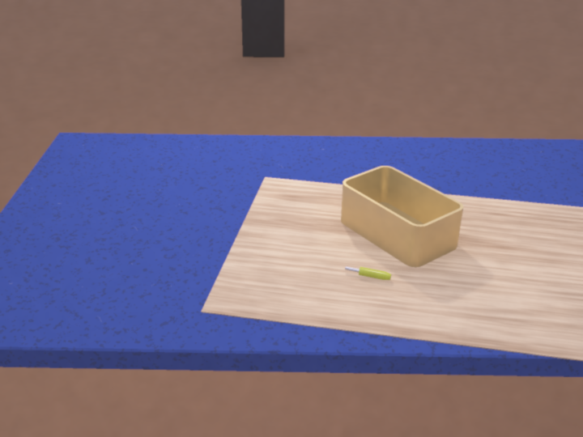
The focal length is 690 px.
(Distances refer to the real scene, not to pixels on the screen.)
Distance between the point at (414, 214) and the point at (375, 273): 150 millimeters
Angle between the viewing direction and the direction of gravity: 59 deg
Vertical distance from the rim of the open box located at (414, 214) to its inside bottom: 55 millimeters
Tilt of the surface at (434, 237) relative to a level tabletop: 90 deg
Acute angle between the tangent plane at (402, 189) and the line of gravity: 0 deg
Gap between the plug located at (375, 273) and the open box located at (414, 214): 36 millimeters
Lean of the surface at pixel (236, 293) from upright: 90 deg
